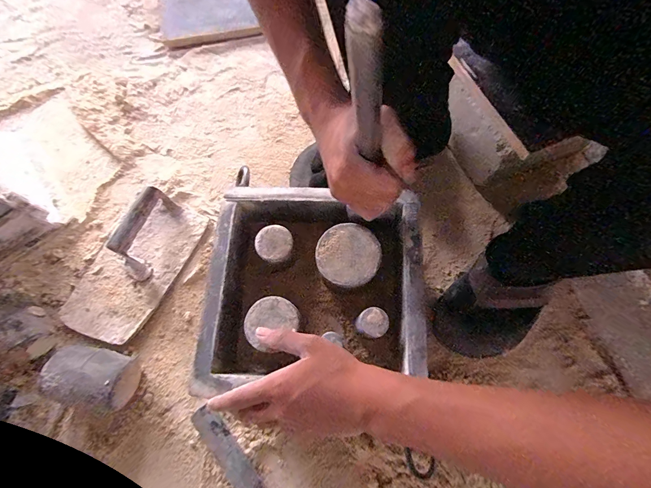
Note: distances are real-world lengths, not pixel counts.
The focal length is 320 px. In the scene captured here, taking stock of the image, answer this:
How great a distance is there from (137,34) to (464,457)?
942 mm

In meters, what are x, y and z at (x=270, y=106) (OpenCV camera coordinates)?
(-0.102, -0.257, 0.595)

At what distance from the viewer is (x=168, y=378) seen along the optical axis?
43.9 centimetres

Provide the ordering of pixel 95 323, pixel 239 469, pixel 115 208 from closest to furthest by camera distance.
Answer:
pixel 239 469, pixel 95 323, pixel 115 208

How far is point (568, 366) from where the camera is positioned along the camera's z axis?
0.43 meters

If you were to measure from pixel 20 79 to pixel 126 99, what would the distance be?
9.51 inches

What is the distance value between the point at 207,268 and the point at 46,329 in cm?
22.1

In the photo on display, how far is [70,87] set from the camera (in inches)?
24.58

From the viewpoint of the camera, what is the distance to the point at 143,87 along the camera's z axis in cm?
61.5

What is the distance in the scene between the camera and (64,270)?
0.49 m

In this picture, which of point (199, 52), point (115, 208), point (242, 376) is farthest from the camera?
point (199, 52)

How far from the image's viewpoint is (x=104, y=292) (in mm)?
475

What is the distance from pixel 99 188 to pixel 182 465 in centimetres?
44.6

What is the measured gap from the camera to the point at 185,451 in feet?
1.36

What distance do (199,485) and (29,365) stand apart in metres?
0.29

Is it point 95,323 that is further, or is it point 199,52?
point 199,52

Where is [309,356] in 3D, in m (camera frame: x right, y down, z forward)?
(-0.015, 0.106, 0.300)

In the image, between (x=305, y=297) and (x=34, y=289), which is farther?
(x=34, y=289)

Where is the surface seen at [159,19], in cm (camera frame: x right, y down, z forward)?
(-35.5, -48.0, 67.9)

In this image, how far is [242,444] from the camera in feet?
1.34

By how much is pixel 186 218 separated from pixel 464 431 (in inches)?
19.45

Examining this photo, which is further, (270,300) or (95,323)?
(95,323)

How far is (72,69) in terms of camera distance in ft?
2.11
